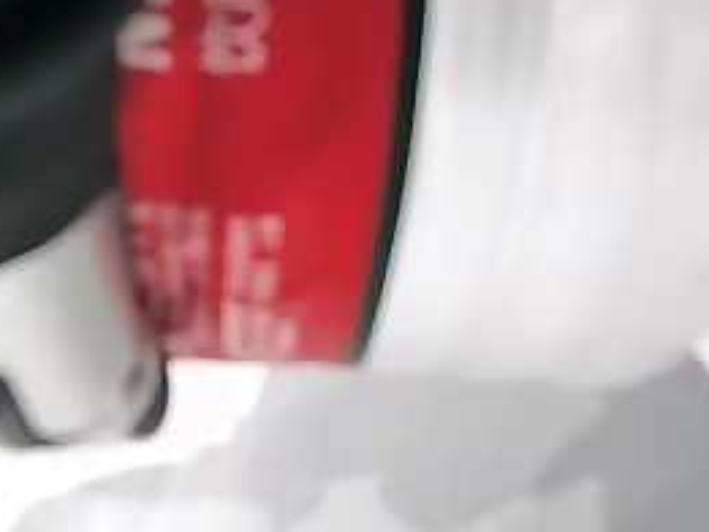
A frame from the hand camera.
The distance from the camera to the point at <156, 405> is 0.10 meters.
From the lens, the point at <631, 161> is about 0.08 meters away.
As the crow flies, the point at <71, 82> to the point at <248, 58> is 0.02 meters.
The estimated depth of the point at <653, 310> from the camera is 0.09 meters.
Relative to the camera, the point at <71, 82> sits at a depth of 0.06 meters.
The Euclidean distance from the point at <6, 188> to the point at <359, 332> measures 0.04 meters.
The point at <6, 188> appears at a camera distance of 0.06 meters.
